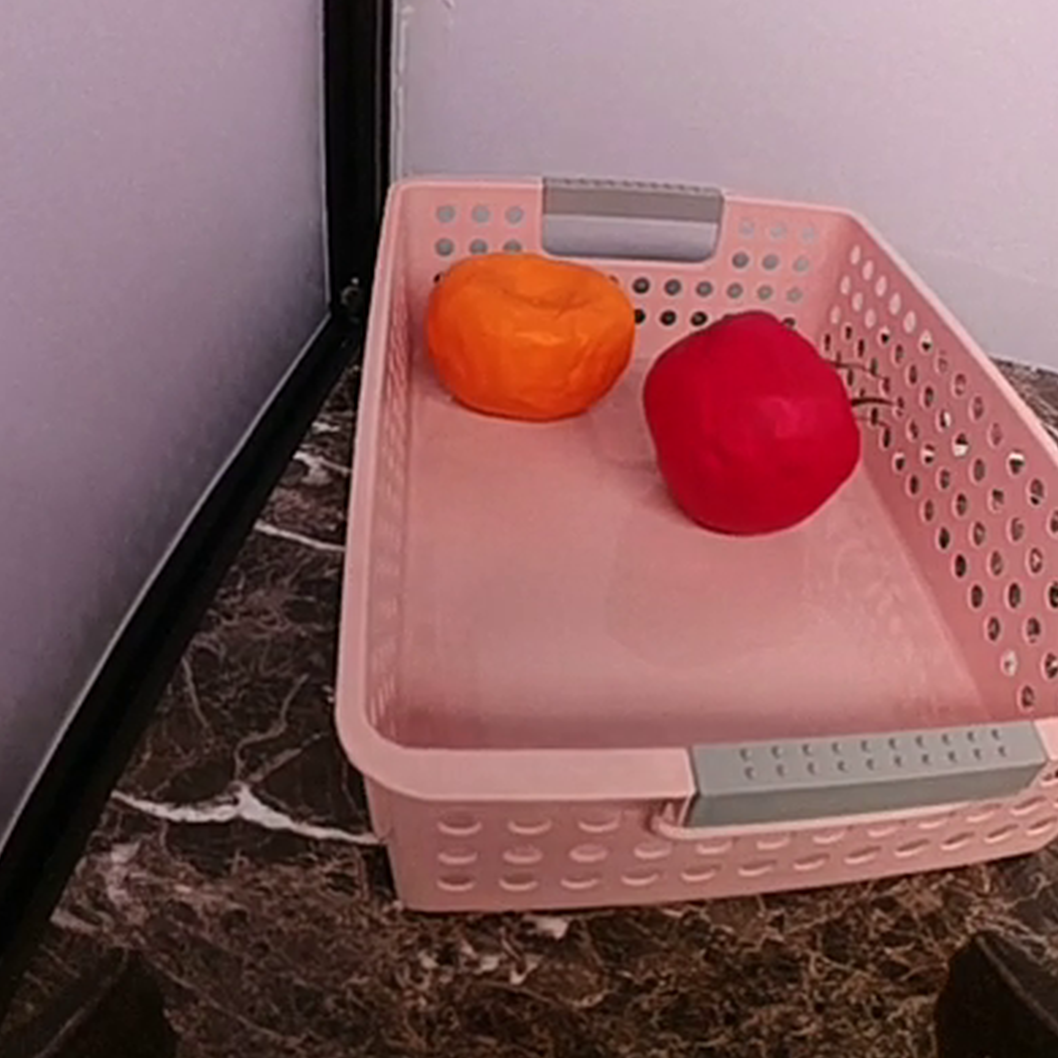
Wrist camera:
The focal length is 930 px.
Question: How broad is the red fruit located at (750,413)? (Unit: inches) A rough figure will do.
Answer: Side to side, the width of the red fruit located at (750,413) is about 3 in.

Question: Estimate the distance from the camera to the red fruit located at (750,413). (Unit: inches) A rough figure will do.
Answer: In this image, the depth of the red fruit located at (750,413) is roughly 11 in.

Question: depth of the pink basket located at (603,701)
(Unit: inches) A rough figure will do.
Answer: In this image, the depth of the pink basket located at (603,701) is roughly 11 in.

